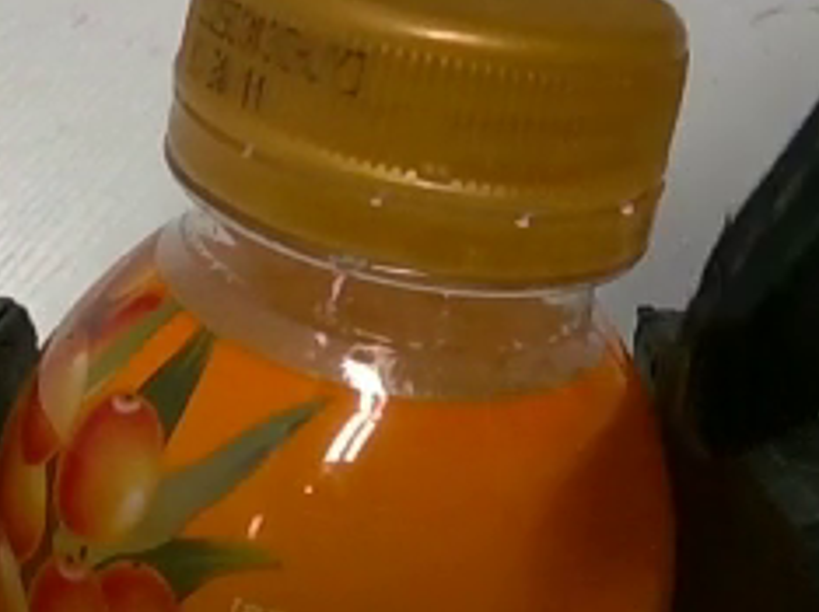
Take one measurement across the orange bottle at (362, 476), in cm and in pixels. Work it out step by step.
Real size ~ 5.4 cm
Edge pixels: (2, 447), (668, 502)
Size in pixels = sqrt((668 - 2)**2 + (502 - 447)**2) = 668 px
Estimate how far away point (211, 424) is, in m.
0.101
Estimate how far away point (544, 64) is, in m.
0.096
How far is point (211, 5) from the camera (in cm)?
10.3
